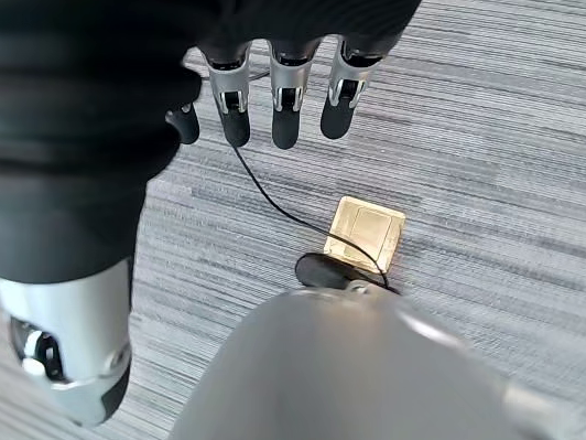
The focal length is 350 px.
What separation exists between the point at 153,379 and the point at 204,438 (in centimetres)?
60.7

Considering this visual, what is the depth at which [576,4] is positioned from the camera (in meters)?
0.57

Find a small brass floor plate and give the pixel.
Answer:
(365,234)

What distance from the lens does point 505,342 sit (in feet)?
1.86

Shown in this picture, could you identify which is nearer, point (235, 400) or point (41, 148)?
point (41, 148)

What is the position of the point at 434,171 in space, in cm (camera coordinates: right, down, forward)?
(22.2, -7.7, 58.5)

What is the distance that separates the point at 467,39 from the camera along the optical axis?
58.7cm

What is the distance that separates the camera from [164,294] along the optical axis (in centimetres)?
63.1

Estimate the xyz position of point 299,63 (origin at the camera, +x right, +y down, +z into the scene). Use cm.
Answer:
(0.2, -6.9, 15.6)

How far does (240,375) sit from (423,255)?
0.51 meters

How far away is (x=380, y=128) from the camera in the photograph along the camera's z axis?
59.2cm

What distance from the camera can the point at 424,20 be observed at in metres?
0.59

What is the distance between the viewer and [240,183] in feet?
2.02

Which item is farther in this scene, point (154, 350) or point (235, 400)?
point (154, 350)

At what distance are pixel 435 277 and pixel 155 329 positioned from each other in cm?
50.0

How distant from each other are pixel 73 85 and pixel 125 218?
0.02 metres

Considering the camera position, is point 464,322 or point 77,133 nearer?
point 77,133

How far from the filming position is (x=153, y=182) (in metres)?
0.64
